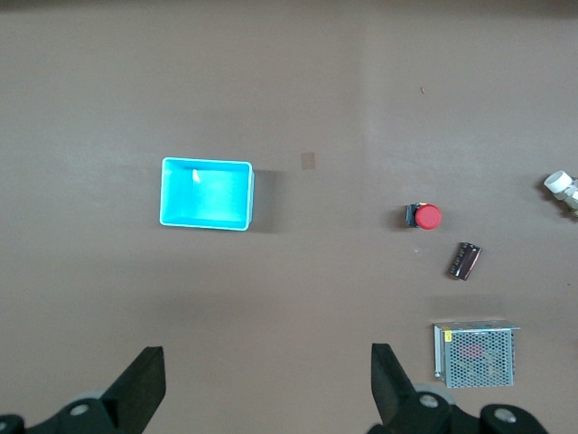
**How far off are the gripper fingertips from the red button at (428,214)?
(A) 0.434 metres
(B) 0.801 metres**
(A)

